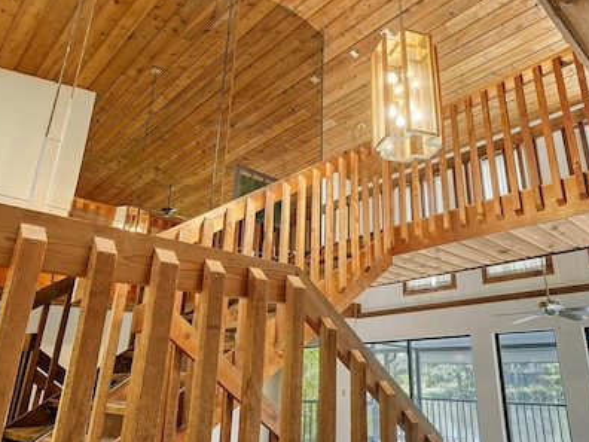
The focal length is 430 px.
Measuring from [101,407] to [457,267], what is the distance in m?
3.94

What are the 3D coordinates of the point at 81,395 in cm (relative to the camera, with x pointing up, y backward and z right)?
(-43, -115, -52)

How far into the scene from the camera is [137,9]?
398 cm

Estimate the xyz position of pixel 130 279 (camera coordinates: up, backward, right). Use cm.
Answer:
(-17, -133, -47)

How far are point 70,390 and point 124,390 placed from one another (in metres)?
1.59

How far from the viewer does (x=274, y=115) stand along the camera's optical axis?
548 cm

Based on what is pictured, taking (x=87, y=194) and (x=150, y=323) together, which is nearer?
(x=150, y=323)

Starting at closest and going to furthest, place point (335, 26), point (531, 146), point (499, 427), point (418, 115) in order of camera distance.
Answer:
point (418, 115)
point (531, 146)
point (335, 26)
point (499, 427)

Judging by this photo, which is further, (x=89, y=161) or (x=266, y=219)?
(x=89, y=161)

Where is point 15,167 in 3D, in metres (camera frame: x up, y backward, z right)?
(0.52, -4.53, -2.65)

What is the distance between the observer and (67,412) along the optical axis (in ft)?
3.68

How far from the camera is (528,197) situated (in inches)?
130

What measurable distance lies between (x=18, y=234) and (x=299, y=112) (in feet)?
14.7

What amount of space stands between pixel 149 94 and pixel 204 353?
14.8ft

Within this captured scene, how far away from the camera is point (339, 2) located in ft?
12.6

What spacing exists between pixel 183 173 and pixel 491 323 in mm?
5438

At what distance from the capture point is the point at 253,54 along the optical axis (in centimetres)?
449

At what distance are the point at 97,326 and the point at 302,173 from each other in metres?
2.67

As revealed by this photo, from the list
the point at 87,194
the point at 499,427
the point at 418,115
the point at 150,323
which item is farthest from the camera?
the point at 87,194

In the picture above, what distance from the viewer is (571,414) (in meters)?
5.42

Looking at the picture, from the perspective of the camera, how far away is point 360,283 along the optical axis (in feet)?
12.2

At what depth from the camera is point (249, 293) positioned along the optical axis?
1.55m

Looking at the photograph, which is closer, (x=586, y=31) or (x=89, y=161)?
(x=586, y=31)
